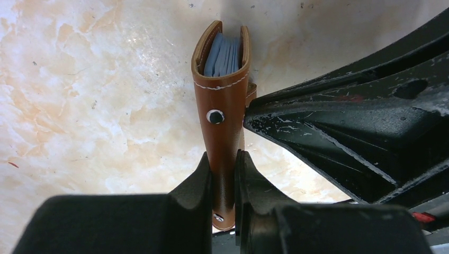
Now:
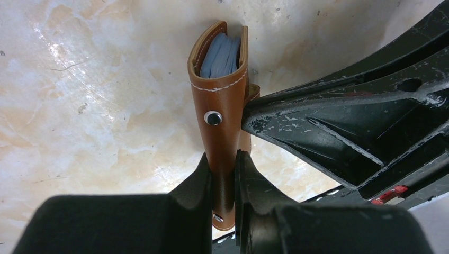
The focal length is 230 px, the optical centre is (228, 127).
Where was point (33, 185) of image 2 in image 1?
[71, 162]
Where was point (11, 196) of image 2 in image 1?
[59, 169]
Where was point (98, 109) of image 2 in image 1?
[105, 106]
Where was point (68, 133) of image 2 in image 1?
[87, 124]
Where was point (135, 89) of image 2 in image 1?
[131, 89]
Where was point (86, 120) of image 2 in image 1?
[98, 114]
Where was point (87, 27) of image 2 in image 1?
[85, 39]
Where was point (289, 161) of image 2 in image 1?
[294, 162]
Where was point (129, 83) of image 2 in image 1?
[125, 84]
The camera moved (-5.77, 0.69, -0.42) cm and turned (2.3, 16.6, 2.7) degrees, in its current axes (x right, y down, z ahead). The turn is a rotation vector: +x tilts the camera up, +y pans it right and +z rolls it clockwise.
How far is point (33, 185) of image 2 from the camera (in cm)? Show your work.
Match in image 1: (71, 162)
Lens distortion: small
Without the rotation = (71, 162) rotated by (-2.3, -16.6, -2.7) degrees = (-55, 196)
Shift in x = -55 − 33 = -88 px
Pixels from centre = -55 − 228 = -283 px
Depth = (focal length × move right − pixels from centre × move ahead) / shift = (230 × (-5.77) − (-283) × (-0.42)) / (-88) = (-1327.1 − 118.86) / (-88) = -1445.96 / (-88) = 16.4 cm
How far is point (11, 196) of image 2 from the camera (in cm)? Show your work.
Match in image 1: (59, 169)
Lens distortion: small
Without the rotation = (59, 169) rotated by (-2.3, -16.6, -2.7) degrees = (-76, 207)
Shift in x = -76 − 11 = -87 px
Pixels from centre = -76 − 228 = -304 px
Depth = (focal length × move right − pixels from centre × move ahead) / shift = (230 × (-5.77) − (-304) × (-0.42)) / (-87) = (-1327.1 − 127.68) / (-87) = -1454.78 / (-87) = 16.7 cm
